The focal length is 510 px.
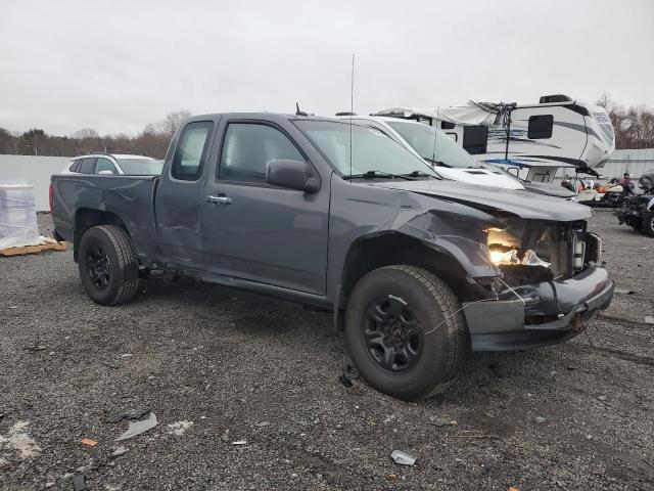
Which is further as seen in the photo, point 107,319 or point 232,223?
point 107,319

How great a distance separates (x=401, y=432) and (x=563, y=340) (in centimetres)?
114

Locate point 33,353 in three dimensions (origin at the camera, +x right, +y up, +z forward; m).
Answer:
(-2.28, -0.84, 3.94)

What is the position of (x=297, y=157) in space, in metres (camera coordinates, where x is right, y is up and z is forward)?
(-0.22, 0.66, 3.77)

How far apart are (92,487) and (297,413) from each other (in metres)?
1.15

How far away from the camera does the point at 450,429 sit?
2.88 m

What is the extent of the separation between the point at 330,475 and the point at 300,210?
71.0 inches

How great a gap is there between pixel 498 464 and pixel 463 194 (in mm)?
1521

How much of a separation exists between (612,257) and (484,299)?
23.1 ft

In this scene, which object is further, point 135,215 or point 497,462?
point 135,215

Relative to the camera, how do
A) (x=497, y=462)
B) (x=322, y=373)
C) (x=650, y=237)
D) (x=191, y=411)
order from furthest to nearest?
(x=650, y=237) → (x=322, y=373) → (x=191, y=411) → (x=497, y=462)

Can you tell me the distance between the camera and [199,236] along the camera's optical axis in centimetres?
432

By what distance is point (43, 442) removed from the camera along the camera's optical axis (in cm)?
270

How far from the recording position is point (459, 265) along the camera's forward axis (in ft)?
9.62

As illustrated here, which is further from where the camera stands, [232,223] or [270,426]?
[232,223]

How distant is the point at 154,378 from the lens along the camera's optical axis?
3.49 meters

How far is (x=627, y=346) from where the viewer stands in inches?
167

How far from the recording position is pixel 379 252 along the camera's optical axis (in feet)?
11.3

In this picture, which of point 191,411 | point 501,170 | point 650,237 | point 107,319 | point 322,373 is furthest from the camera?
point 650,237

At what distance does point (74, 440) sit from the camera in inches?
107

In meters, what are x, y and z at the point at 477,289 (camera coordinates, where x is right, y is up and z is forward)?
(0.86, -0.25, 2.91)

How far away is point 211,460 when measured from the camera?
2551 mm

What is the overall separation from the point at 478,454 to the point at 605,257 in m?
7.23
